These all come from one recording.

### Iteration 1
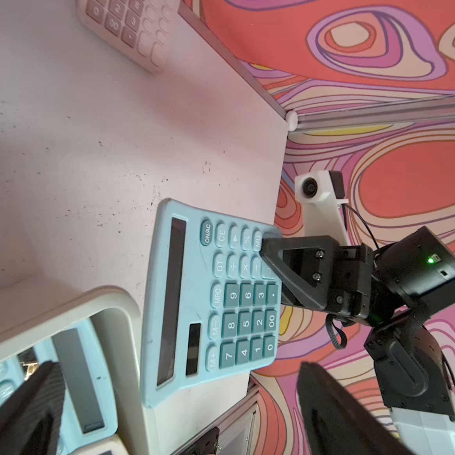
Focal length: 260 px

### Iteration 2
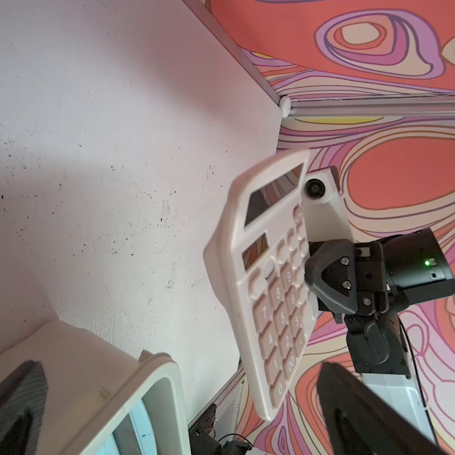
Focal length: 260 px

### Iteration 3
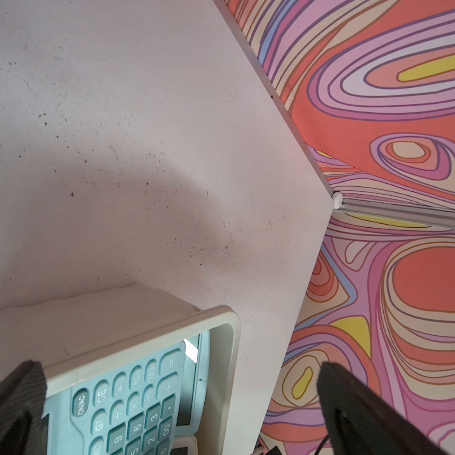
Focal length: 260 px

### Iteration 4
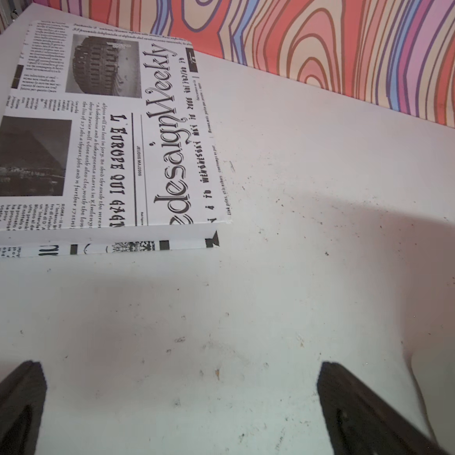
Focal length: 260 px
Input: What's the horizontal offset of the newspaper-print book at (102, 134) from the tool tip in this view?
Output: Left: 80 millimetres
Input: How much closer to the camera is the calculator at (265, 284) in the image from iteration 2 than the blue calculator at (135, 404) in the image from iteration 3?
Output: 40 millimetres
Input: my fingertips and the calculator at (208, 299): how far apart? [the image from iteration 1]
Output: Around 103 millimetres
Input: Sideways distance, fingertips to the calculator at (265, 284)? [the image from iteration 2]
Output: Right: 44 millimetres
